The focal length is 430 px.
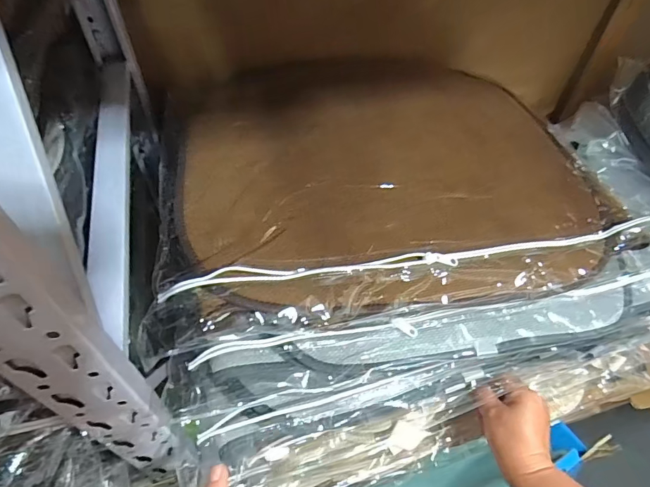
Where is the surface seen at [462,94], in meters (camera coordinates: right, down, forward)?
(0.207, -0.224, 0.632)

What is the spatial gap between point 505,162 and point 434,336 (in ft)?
0.858

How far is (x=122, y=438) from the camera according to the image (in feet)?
1.244

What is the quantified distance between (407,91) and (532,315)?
0.388m

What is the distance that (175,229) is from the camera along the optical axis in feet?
1.358

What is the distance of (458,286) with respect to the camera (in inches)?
16.07

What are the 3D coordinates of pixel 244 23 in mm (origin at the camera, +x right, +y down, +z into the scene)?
(-128, -356, 707)

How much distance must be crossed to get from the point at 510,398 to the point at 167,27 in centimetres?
68.3

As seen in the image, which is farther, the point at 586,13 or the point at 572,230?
the point at 586,13

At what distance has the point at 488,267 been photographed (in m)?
0.424

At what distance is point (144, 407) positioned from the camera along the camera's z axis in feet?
1.144

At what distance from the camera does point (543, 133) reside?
0.575m

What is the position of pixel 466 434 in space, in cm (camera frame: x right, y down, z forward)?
(15.7, 21.2, 46.5)

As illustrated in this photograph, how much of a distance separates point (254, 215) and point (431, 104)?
1.029 feet

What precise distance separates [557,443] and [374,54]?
0.814 metres

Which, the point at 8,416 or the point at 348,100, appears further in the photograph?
the point at 348,100

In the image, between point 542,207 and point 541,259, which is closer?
point 541,259

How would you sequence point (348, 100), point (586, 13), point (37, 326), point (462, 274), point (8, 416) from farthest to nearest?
point (586, 13) → point (348, 100) → point (462, 274) → point (8, 416) → point (37, 326)

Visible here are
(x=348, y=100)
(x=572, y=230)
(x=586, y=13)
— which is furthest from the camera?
(x=586, y=13)

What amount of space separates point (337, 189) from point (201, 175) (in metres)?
0.146

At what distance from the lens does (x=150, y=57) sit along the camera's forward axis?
2.210ft

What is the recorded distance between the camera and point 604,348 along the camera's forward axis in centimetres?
46.0

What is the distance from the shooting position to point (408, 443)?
0.432m
